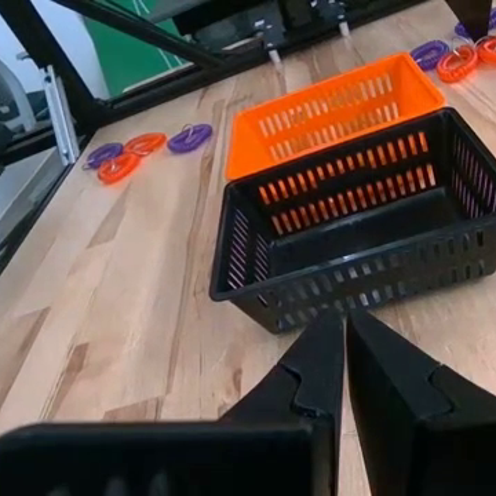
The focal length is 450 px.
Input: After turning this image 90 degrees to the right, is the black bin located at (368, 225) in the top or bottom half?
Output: bottom
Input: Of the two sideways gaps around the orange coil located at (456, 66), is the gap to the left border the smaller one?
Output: no
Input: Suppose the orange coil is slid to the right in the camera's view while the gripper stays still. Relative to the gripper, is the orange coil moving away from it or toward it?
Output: away from it
